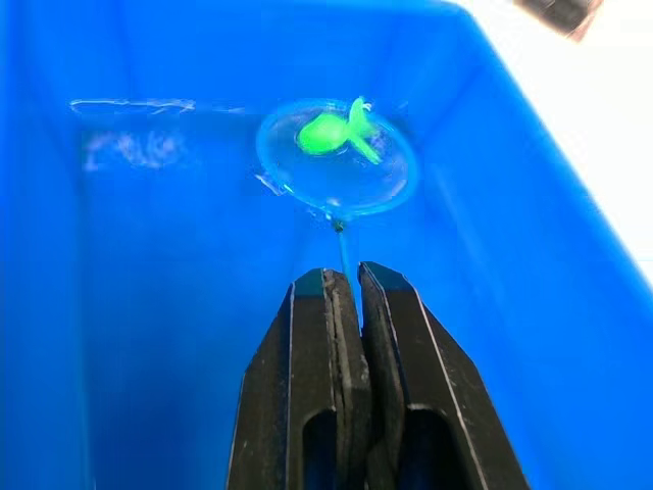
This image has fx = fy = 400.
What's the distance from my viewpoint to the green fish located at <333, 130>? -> Measured from the camera, the green fish located at <333, 130> is 0.179 m away.
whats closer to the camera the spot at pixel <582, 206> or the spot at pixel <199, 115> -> For the spot at pixel <582, 206> versus the spot at pixel <199, 115>, closer to the camera is the spot at pixel <582, 206>.
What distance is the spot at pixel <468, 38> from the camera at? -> Relative to the camera, the spot at pixel <468, 38> sits at a depth of 0.187 m.
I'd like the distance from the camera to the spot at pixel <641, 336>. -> Relative to the camera, the spot at pixel <641, 336> sits at a depth of 0.127 m.
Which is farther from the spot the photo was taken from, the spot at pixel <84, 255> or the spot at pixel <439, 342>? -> Between the spot at pixel <84, 255> and the spot at pixel <439, 342>, the more distant from the lens is the spot at pixel <84, 255>.
